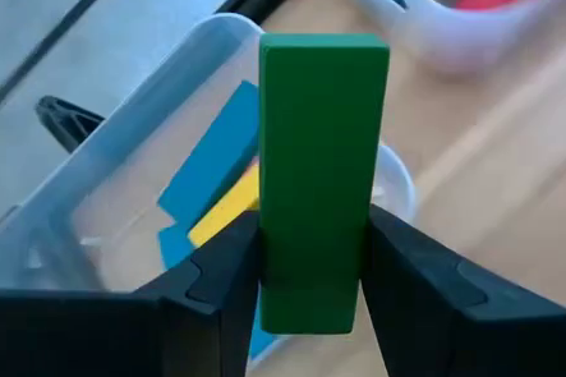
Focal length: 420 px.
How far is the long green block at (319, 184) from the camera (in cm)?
9.0
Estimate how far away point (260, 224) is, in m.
0.092
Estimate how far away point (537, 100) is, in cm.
21.8
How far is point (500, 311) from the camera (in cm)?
5.5
